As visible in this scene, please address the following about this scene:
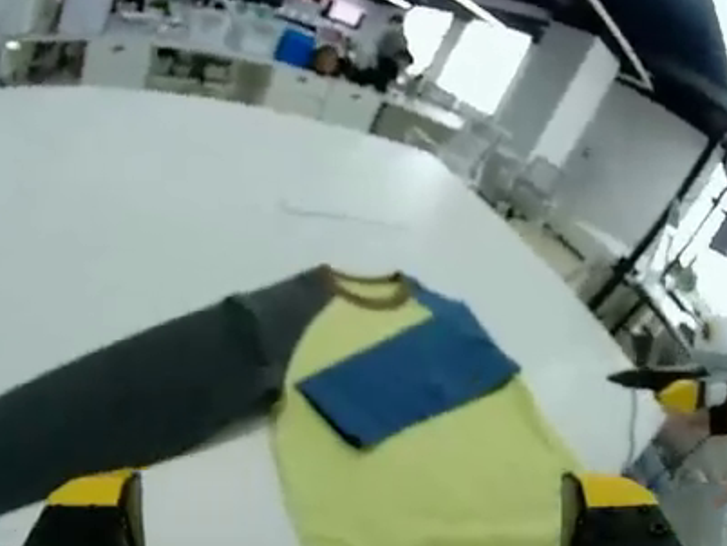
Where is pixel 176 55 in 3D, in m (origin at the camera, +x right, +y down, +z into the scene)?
(-2.092, -2.579, 3.528)

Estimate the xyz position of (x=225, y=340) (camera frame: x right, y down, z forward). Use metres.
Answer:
(-0.127, 0.061, 0.334)

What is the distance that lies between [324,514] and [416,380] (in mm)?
193

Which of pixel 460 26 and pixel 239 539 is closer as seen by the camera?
pixel 239 539

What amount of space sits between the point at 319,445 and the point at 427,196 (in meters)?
0.776

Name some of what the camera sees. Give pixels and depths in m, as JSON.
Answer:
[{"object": "grey sleeve", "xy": [109, 416], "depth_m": 0.225}, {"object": "blue sleeve", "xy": [407, 384], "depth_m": 0.393}, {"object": "raglan T-shirt", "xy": [407, 489], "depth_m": 0.289}, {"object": "white tabletop", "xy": [28, 235], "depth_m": 0.315}]

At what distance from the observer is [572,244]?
4687 millimetres

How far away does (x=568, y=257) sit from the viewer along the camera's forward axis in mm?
4438

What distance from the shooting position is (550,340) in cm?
63.1

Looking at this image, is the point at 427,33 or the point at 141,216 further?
the point at 427,33

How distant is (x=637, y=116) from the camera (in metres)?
3.849

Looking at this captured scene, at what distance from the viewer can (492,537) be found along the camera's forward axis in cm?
27.3

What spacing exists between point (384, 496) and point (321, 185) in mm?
578

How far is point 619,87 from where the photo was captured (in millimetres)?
4013

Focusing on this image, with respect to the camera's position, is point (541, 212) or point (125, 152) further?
point (541, 212)

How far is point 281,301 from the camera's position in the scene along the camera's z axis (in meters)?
0.410

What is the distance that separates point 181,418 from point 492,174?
3.767 metres

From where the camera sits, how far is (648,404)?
638 millimetres
